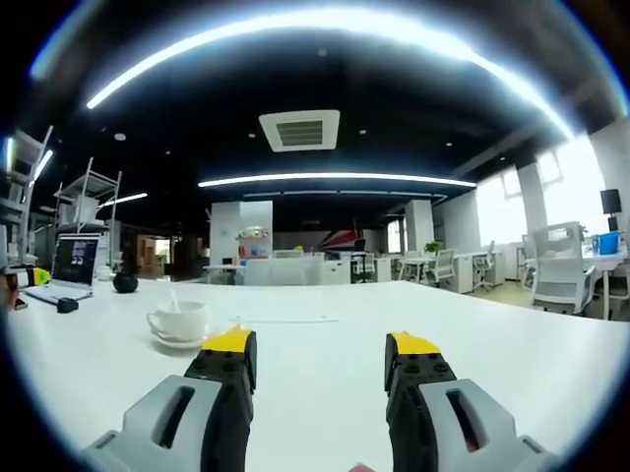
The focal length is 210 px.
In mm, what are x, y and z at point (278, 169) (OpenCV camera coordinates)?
(-788, -1269, 3717)

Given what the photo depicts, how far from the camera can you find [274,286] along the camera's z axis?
3.430 feet

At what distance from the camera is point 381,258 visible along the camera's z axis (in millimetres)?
5364

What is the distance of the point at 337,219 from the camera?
544.4cm

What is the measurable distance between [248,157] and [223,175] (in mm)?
921

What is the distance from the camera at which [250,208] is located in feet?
13.799

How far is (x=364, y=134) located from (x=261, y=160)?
5.830 ft

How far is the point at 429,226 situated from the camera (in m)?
5.501

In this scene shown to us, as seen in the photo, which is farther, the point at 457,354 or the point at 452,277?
the point at 452,277

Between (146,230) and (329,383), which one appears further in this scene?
(146,230)

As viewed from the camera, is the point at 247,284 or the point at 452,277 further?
the point at 452,277

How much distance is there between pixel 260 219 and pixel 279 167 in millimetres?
1163

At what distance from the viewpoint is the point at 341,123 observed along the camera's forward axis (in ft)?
7.933

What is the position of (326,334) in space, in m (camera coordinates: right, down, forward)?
(0.013, 0.199, 0.390)

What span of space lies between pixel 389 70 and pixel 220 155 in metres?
2.789

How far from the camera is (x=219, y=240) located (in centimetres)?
517.3

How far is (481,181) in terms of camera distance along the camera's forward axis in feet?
13.108

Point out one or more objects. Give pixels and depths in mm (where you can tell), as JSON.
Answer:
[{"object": "spoon handle", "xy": [174, 297]}, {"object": "cup", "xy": [179, 319], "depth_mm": 265}]
